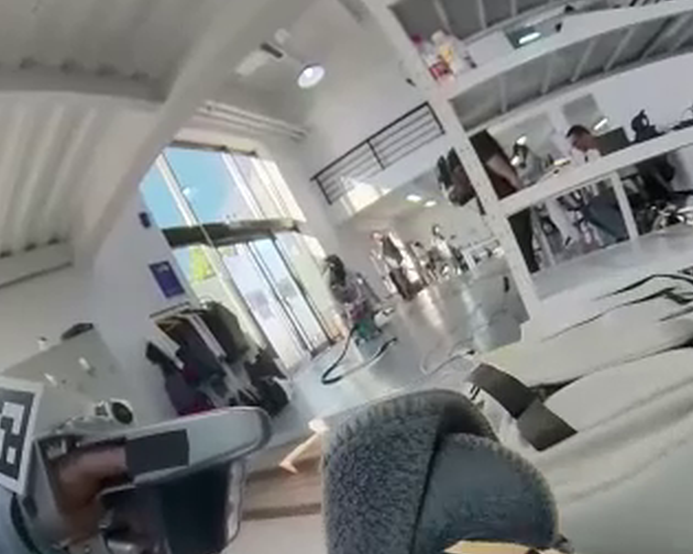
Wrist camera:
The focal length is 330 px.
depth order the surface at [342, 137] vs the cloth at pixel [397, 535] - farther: the surface at [342, 137]
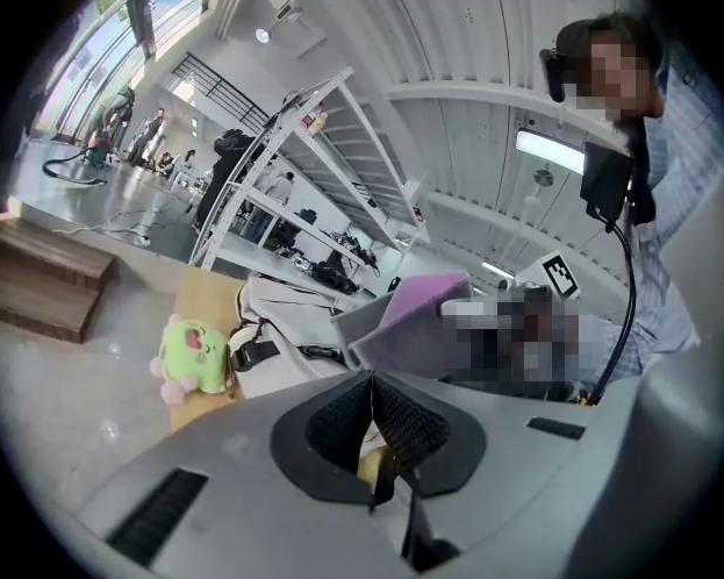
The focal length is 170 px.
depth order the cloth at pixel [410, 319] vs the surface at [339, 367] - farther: the surface at [339, 367]
